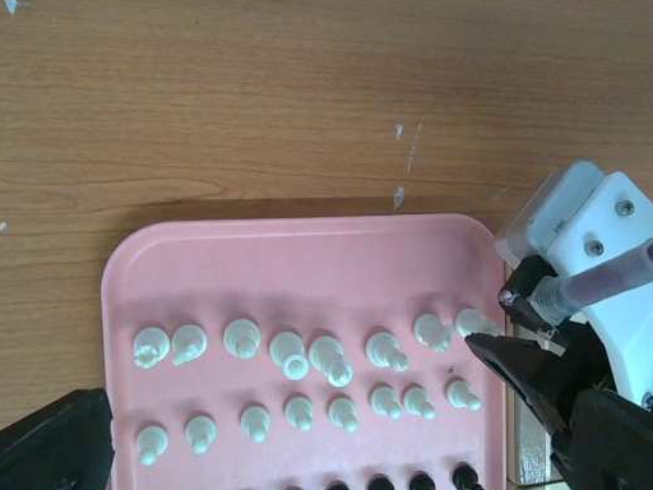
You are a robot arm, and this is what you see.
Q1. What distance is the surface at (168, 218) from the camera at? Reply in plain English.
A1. In camera coordinates, the surface at (168, 218) has a depth of 263 mm.

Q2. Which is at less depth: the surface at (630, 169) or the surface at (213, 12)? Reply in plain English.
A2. Of the surface at (630, 169) and the surface at (213, 12), the lower depth value goes to the surface at (213, 12).

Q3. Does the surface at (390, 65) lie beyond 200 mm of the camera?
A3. yes

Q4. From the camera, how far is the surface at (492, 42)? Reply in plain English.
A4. Measured from the camera, the surface at (492, 42) is 299 mm away.

